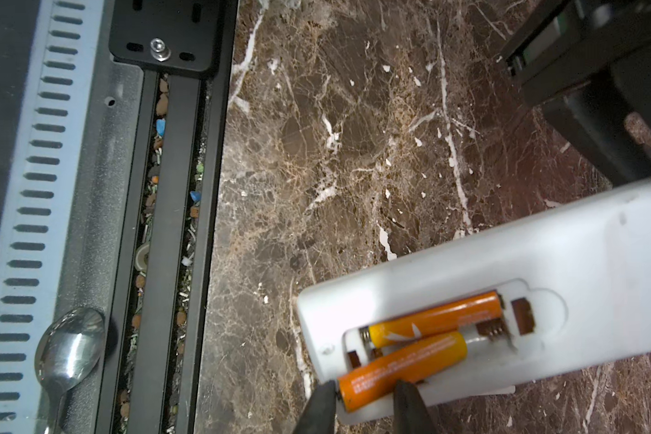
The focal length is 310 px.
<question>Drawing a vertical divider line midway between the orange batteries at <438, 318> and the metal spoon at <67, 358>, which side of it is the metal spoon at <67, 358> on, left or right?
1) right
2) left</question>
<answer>2) left</answer>
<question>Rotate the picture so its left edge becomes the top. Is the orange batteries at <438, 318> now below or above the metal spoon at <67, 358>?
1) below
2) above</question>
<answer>1) below</answer>
